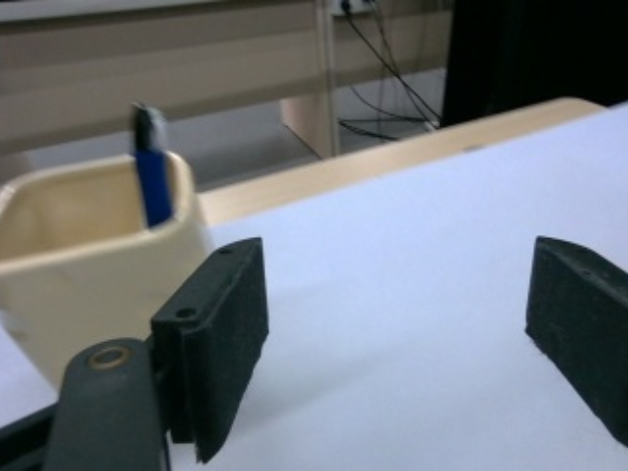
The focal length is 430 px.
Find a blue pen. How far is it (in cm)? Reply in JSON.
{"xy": [148, 120], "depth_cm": 15.6}
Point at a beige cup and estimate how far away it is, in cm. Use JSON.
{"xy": [75, 271], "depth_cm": 15.8}
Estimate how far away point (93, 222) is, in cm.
22.8
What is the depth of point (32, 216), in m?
0.206
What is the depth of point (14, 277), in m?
0.152
